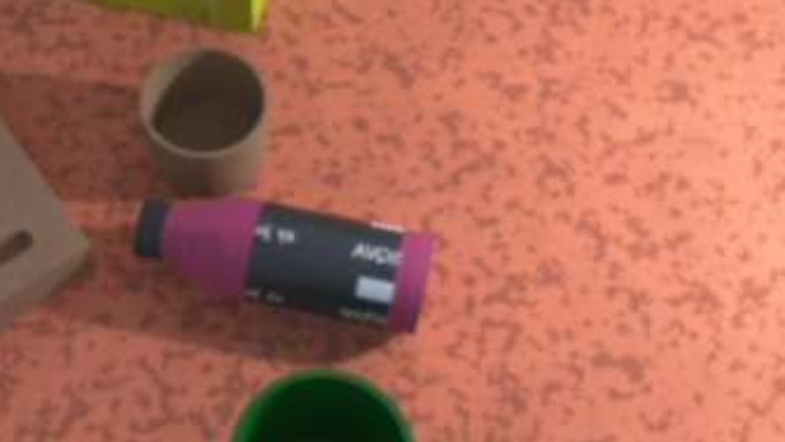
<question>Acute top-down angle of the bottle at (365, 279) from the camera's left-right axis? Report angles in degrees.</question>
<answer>10</answer>
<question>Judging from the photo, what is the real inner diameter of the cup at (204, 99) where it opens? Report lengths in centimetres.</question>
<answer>6</answer>
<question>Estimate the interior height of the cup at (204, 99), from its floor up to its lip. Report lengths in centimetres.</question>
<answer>5</answer>
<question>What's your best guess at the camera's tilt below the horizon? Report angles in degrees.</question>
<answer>65</answer>
